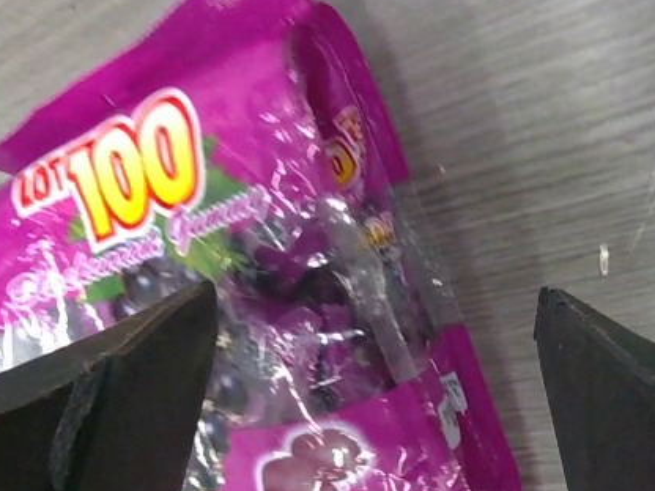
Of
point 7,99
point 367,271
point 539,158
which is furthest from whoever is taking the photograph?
point 7,99

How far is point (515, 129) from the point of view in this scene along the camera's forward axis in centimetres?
17.3

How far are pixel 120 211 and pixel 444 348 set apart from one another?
9.8cm

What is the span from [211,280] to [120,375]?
65mm

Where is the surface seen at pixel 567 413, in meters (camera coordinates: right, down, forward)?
(0.049, 0.034, 0.123)

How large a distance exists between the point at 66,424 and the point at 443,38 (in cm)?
14.3

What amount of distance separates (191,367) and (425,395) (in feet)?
0.18

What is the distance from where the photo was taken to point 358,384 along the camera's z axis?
0.15 m

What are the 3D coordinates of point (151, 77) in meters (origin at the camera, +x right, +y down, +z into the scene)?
(-0.046, -0.045, 0.167)

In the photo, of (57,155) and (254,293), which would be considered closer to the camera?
(254,293)

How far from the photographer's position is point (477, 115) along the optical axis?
0.584 ft

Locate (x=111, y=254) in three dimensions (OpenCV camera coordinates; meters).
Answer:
(-0.060, 0.002, 0.178)

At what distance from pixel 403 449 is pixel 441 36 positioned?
11.6 centimetres

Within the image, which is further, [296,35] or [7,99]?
[7,99]

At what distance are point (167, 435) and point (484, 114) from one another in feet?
0.40

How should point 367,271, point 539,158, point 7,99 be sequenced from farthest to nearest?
point 7,99, point 539,158, point 367,271

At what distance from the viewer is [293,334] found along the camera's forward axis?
0.516ft

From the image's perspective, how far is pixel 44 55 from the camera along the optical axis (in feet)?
0.84

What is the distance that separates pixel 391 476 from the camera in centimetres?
15.5

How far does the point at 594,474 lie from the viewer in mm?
107

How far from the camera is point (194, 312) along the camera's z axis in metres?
0.14

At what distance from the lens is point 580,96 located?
0.16 m

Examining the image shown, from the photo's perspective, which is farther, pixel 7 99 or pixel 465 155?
pixel 7 99
